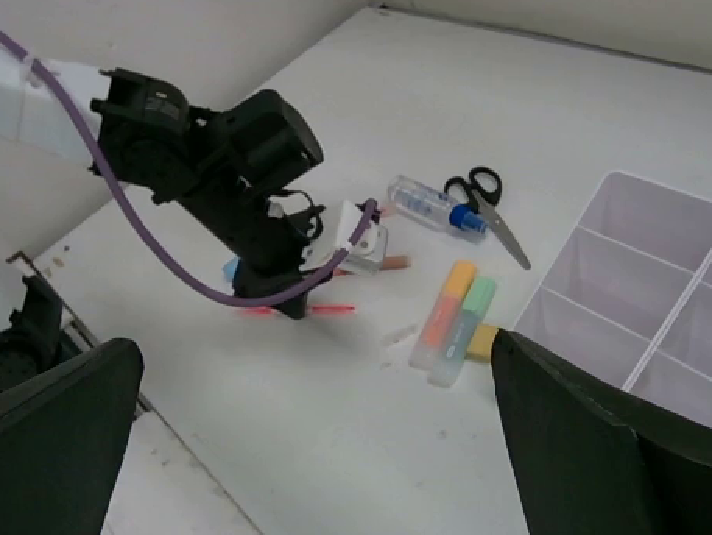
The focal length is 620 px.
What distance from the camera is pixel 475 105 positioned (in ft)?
2.630

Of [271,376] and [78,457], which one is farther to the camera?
[271,376]

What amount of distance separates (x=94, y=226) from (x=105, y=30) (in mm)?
272

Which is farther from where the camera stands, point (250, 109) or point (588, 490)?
point (250, 109)

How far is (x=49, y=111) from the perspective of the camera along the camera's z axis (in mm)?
409

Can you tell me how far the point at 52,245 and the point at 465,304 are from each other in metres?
0.640

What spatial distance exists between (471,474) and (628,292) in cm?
18.9

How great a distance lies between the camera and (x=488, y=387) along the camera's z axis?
1.762 feet

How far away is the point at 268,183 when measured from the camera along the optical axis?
1.550 feet

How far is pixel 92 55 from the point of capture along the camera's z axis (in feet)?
2.722

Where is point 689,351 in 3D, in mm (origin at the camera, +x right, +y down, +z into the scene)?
(248, 63, 463)

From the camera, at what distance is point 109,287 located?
0.769 metres

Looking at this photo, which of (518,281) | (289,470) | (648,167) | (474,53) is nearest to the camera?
(289,470)

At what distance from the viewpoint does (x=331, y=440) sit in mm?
545

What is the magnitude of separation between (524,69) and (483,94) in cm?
6.8

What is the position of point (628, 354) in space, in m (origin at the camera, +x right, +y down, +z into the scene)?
(0.197, 0.063, 0.448)

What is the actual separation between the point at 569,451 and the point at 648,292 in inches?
16.13

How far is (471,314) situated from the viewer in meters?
0.575

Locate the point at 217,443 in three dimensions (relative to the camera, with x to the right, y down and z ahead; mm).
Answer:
(-131, 166, 575)

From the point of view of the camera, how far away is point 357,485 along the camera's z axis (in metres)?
0.512

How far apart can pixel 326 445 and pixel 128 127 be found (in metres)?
0.312

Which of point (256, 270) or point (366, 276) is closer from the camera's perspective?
point (256, 270)

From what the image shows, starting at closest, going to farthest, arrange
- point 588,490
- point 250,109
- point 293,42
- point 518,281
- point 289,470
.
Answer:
point 588,490, point 250,109, point 289,470, point 518,281, point 293,42
